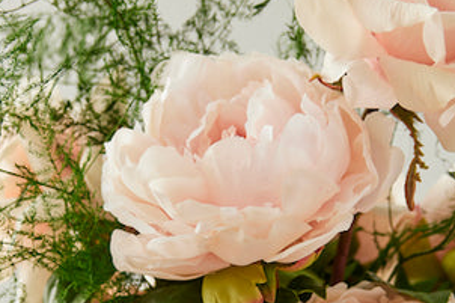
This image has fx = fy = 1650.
Whats the length of the pale pink rose bloom located at (x=241, y=168)
Reply in plain English. Taking its longest dimension, the pale pink rose bloom located at (x=241, y=168) measures about 0.119 m.
